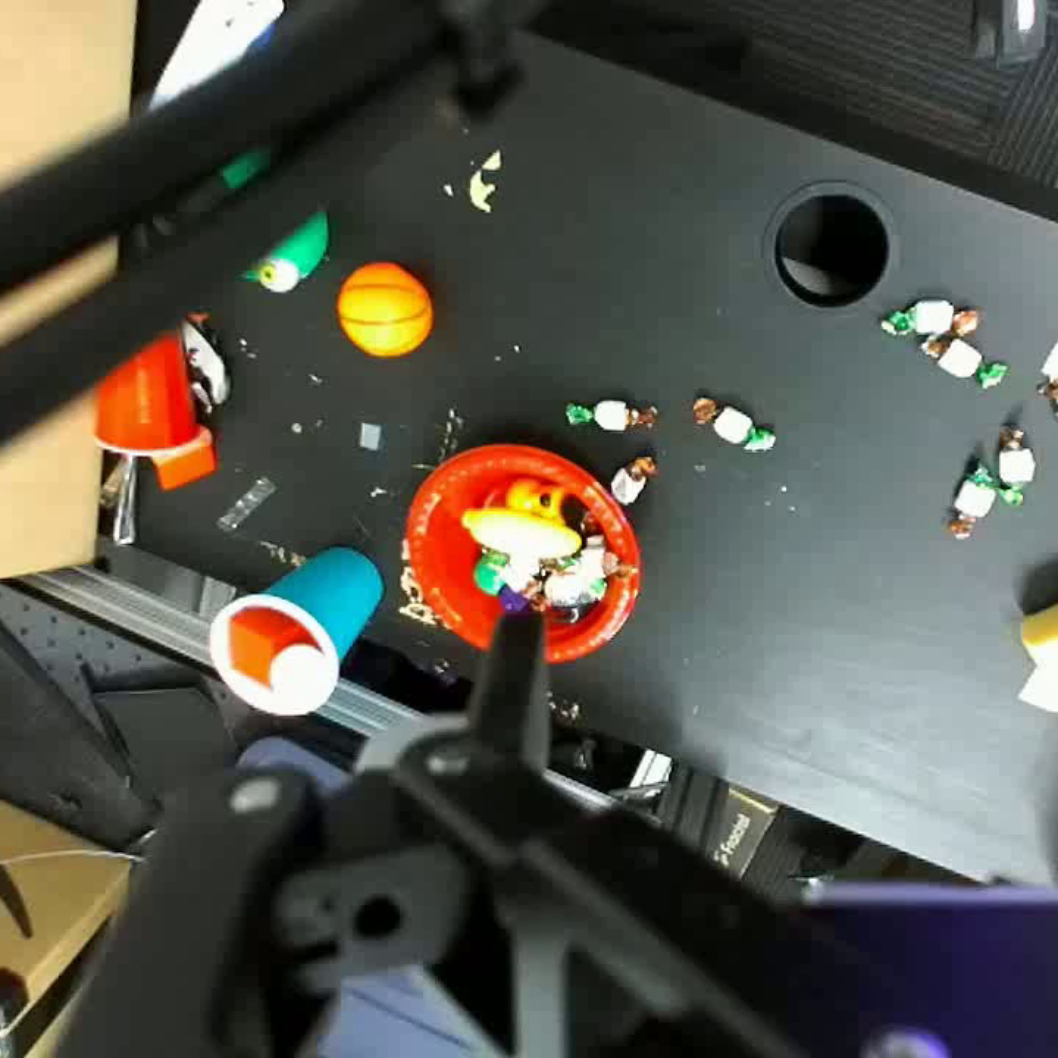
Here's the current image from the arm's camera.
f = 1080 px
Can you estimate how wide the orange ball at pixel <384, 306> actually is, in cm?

about 6.5 cm

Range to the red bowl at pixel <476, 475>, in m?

about 0.769 m

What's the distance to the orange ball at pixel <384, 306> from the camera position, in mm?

about 734 mm

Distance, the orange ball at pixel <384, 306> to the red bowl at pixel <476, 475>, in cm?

about 13.2 cm

